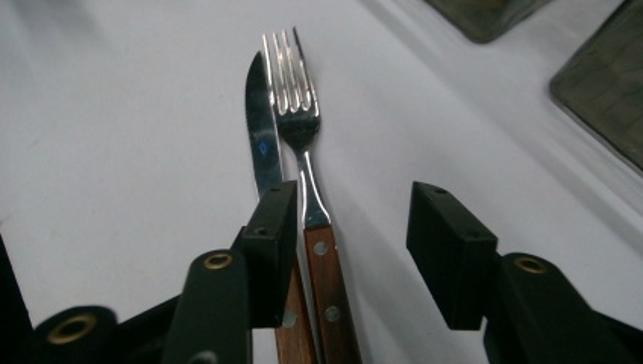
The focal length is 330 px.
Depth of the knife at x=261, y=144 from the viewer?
~16.8 cm

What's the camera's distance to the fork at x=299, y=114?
~17.4 cm

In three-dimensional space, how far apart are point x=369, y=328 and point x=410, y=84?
~12.4 cm

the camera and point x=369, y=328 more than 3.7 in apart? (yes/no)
yes

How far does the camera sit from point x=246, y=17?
~20.5 cm

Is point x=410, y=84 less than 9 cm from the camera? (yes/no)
no

